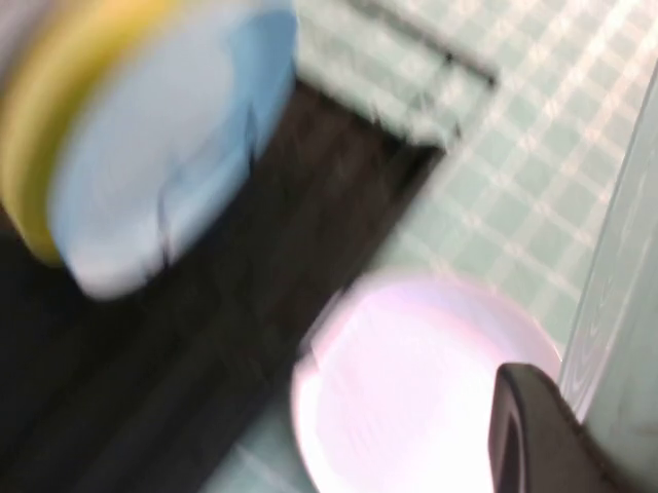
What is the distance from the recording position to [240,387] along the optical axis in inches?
15.44

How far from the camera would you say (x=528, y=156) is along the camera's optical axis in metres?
0.55

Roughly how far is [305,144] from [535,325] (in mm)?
218

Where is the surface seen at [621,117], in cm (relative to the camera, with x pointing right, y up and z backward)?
(27.2, 12.7, -59.2)

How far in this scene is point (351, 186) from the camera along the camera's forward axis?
476mm

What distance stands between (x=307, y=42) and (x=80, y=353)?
1.066ft

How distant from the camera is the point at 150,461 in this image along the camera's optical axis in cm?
36.4

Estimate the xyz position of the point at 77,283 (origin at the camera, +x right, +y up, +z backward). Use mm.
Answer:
(-159, -20, -395)

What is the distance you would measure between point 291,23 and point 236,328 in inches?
7.53

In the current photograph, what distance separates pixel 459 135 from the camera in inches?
21.17

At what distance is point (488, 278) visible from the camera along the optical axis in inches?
18.88

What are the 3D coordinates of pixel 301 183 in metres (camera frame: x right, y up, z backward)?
(-0.022, 0.052, -0.470)

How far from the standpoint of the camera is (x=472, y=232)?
49.5 centimetres

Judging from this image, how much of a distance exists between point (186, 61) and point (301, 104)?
0.603 ft

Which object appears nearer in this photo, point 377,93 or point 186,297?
point 186,297

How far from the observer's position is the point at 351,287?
0.44 metres

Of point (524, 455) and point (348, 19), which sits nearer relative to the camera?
point (524, 455)

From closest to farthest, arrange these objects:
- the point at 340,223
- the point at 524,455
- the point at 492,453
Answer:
1. the point at 524,455
2. the point at 492,453
3. the point at 340,223

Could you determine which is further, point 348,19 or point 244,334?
point 348,19

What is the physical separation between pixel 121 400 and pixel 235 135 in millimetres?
183

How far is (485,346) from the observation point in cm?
44.6

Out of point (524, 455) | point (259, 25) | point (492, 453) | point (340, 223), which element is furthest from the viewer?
point (340, 223)

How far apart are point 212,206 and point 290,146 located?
0.09 meters
